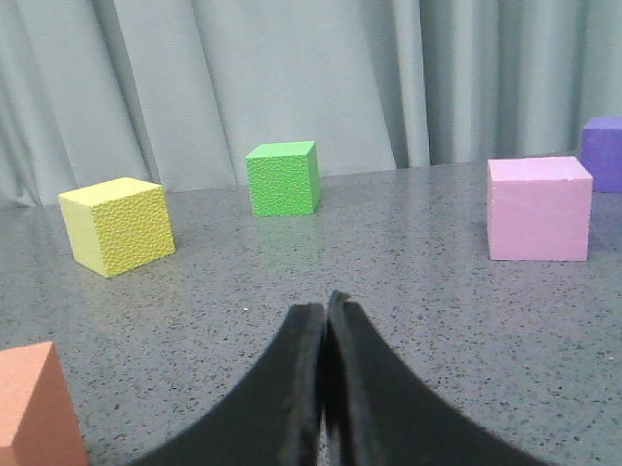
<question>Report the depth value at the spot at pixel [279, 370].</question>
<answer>Depth: 8.7 cm.</answer>
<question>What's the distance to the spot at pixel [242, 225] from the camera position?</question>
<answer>50.3 cm, roughly.</answer>
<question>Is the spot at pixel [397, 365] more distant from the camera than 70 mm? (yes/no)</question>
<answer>Yes.</answer>
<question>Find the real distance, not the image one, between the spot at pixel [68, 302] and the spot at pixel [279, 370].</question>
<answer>Around 34.4 cm.</answer>
